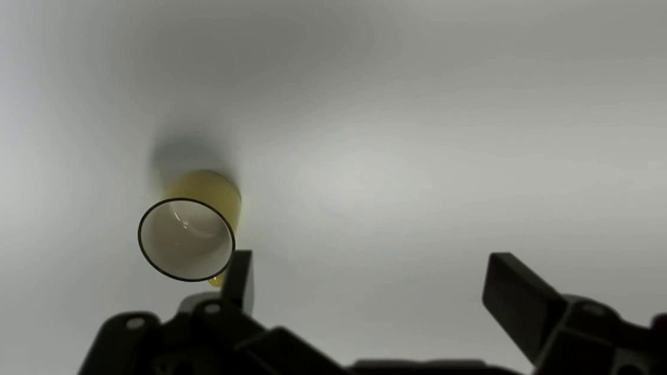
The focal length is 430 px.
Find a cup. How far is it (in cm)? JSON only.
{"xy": [189, 223], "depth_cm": 50.2}
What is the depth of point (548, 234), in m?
0.50
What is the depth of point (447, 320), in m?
0.57
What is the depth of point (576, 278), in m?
0.53
